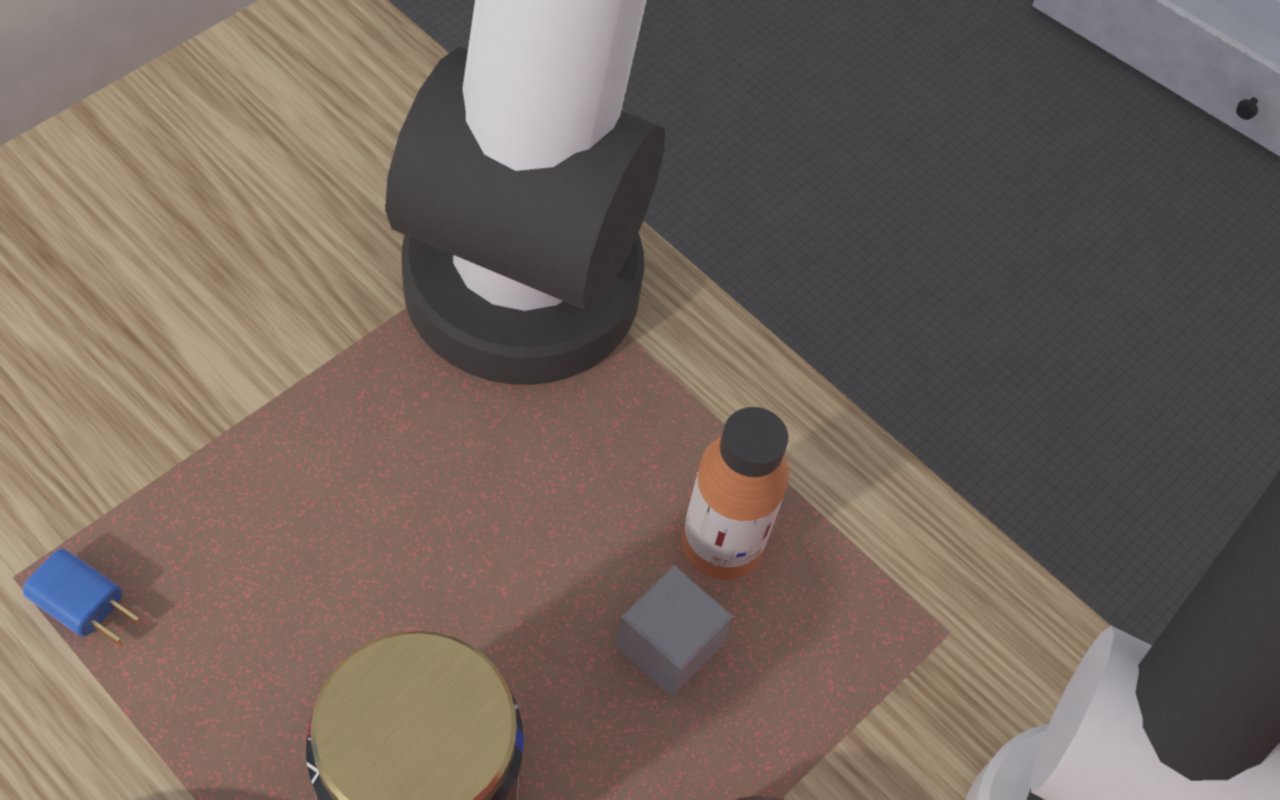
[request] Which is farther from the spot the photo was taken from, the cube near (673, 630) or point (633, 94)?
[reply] point (633, 94)
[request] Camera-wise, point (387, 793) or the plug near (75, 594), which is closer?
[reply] point (387, 793)
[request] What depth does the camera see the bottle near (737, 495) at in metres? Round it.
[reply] 0.73 meters
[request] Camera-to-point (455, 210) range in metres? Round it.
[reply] 0.76 meters
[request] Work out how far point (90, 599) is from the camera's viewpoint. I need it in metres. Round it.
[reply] 0.74 meters
